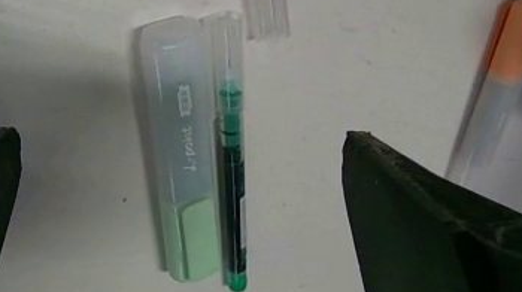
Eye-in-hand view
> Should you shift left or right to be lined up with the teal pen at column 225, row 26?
right
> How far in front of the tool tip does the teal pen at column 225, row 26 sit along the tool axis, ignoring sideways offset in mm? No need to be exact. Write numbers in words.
seventy-five millimetres
